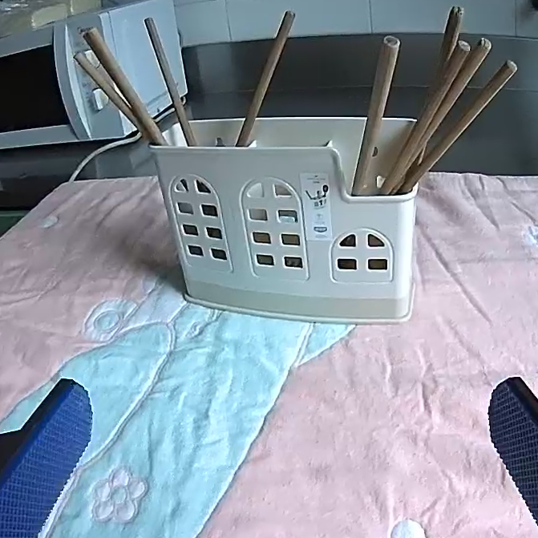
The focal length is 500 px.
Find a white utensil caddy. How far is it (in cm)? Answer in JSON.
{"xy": [272, 232], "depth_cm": 35.6}
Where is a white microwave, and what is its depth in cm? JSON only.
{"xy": [27, 91], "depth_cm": 85.9}
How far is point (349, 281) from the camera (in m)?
0.362
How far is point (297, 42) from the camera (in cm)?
104.8
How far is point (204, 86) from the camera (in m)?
1.142
